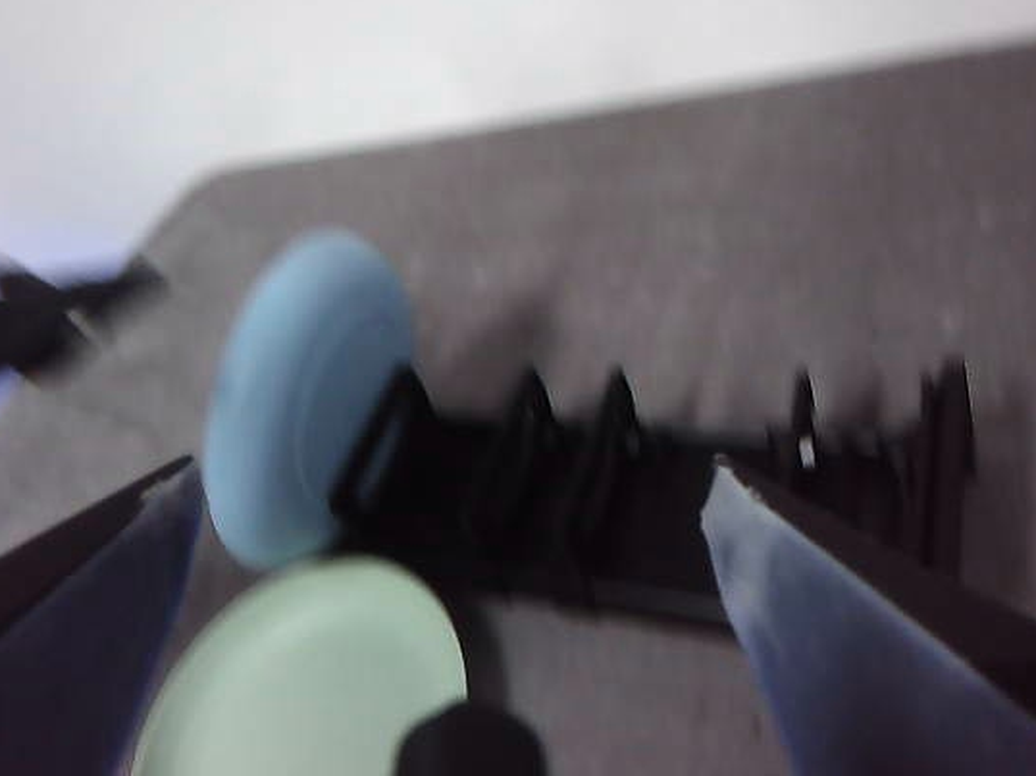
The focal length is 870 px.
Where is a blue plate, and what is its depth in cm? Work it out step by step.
Pixel: (307, 391)
Opposite edges: (234, 554), (364, 242)
Span in the image = √((364 - 234)² + (554 - 242)²) = 338 px
True span ≈ 18.4 cm
Depth = focal length · true span / span in the image = 870 · 18.4 / 338 = 47.4 cm
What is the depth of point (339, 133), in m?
0.96
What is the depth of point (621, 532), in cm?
47.5
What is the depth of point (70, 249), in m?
1.33
